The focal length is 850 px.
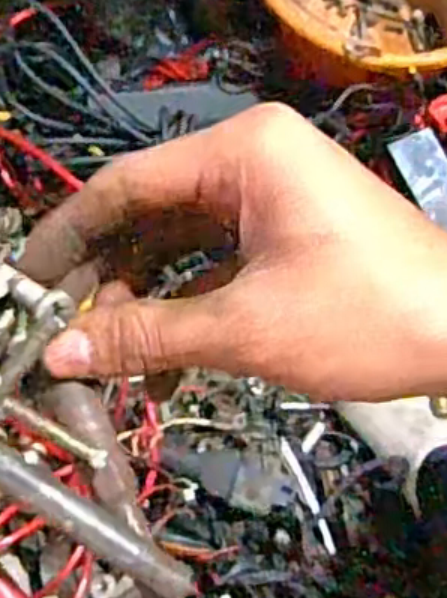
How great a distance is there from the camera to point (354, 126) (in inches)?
28.26

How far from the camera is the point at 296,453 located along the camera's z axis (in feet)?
2.308

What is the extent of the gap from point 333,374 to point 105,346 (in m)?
0.062

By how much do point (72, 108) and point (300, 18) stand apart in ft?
0.699

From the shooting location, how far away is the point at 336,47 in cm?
69.8

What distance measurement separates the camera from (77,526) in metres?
0.222

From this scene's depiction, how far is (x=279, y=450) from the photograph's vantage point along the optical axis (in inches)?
27.64

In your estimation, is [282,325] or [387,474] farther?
[387,474]

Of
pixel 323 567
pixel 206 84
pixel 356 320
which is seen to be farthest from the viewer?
pixel 206 84

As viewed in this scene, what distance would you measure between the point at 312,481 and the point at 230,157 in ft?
1.673

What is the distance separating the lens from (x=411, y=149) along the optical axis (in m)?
0.750

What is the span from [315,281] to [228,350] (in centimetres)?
2.9

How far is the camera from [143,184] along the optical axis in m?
0.244

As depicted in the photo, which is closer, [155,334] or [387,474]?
[155,334]

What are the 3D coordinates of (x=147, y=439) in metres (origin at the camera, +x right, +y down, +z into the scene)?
(-0.060, 0.111, 0.699)

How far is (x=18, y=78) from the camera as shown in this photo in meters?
0.725

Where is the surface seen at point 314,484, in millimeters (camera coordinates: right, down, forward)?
(73, 148, 699)

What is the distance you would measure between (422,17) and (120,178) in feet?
2.388

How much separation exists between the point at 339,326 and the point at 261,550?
51.5 cm

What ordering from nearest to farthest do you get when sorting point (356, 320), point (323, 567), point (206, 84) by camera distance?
1. point (356, 320)
2. point (323, 567)
3. point (206, 84)

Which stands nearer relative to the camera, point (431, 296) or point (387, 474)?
point (431, 296)

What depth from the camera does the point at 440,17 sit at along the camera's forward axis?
0.861m

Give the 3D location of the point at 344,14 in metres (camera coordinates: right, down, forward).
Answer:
(0.128, -0.303, 0.882)
